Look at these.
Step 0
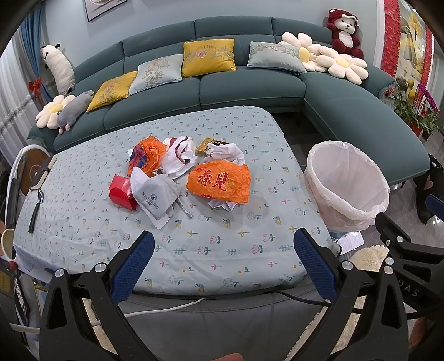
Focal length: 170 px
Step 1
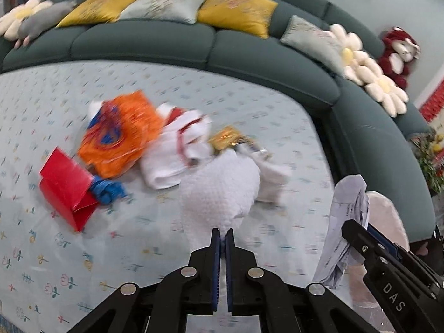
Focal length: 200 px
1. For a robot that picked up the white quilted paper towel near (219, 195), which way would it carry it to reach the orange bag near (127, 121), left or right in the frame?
Left.
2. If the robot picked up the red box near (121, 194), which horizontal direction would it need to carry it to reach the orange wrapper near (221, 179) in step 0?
Right.
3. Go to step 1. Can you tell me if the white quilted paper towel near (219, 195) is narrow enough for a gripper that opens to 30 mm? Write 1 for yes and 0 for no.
0
